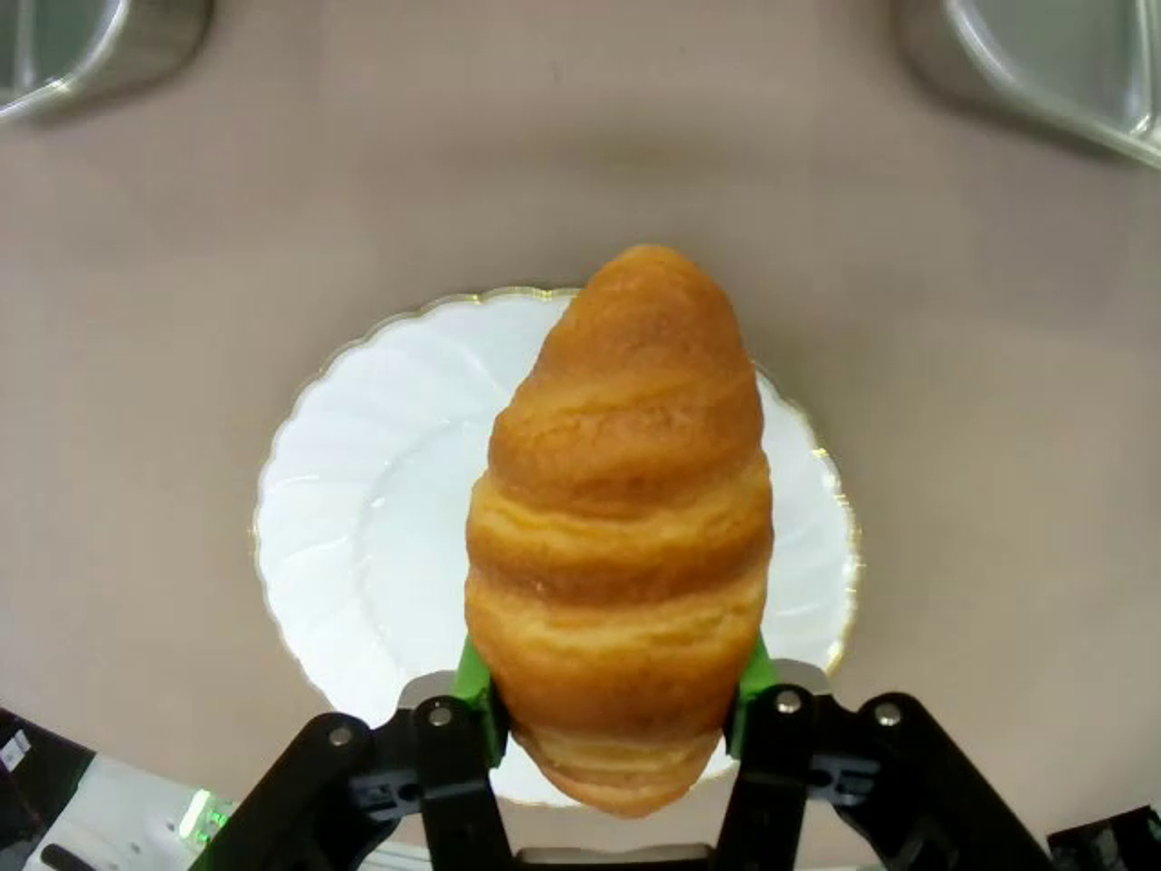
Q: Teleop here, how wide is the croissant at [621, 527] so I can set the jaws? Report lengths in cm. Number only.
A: 5.7
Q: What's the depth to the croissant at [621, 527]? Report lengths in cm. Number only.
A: 10.9
